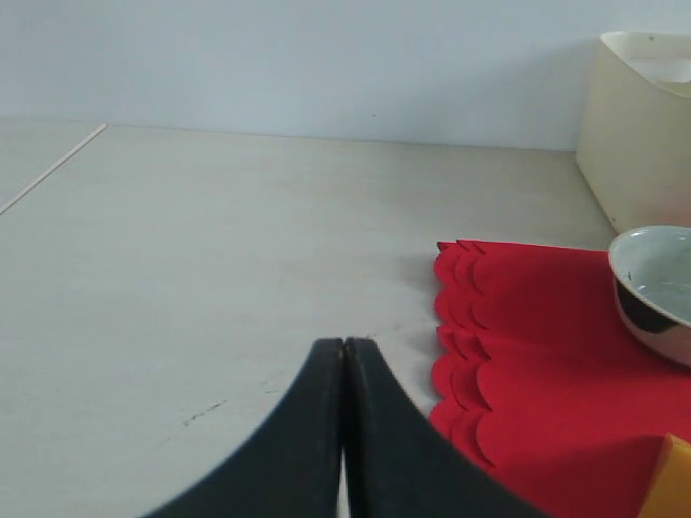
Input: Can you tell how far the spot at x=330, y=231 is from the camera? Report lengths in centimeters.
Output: 49.2 cm.
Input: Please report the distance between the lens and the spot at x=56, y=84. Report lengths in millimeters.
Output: 664 mm.
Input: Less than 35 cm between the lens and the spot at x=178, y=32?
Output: Nope.
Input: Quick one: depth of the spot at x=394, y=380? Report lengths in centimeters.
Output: 9.4 cm.
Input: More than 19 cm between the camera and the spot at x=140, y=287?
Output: Yep.
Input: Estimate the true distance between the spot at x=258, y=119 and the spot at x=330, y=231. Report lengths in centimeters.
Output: 24.4 cm.
